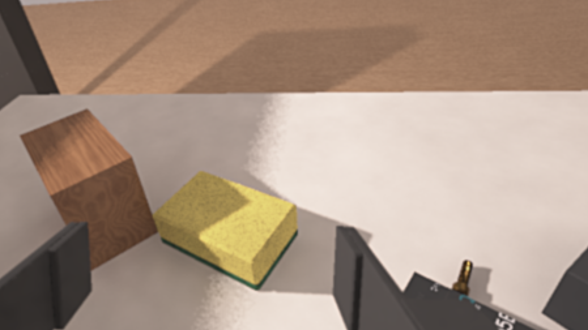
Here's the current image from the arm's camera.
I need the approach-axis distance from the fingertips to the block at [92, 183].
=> 131 mm
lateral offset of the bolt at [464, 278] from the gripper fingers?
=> 141 mm to the right
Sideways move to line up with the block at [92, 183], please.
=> 88 mm to the left
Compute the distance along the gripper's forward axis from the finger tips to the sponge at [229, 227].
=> 134 mm
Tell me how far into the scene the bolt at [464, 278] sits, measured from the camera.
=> 235 mm
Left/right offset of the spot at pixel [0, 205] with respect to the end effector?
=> 211 mm to the left
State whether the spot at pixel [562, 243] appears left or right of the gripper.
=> right
